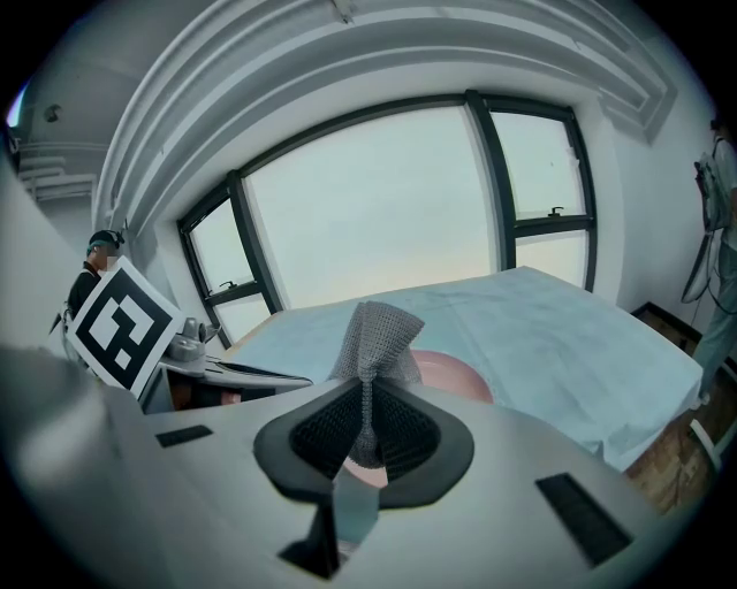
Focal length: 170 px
Q: Seen from the camera, which is farther off, the surface at (411, 255) or the pink plate located at (460, 374)?
A: the surface at (411, 255)
Q: Find the real distance, not the image one, between the grey cloth located at (374, 328) and the pink plate located at (460, 374). Measure in metres. A rough figure will do.
A: roughly 0.26 meters
Q: Of the surface at (331, 396) and the grey cloth located at (374, 328), which one is farther from the camera?
A: the grey cloth located at (374, 328)
Q: Please tell me the depth of the surface at (440, 262) as seen from the camera. Measure in metres. A rough figure will do.
A: roughly 1.05 meters
Q: Which is closer to the camera if you compare the surface at (243, 283) and the surface at (252, 227)?
A: the surface at (252, 227)
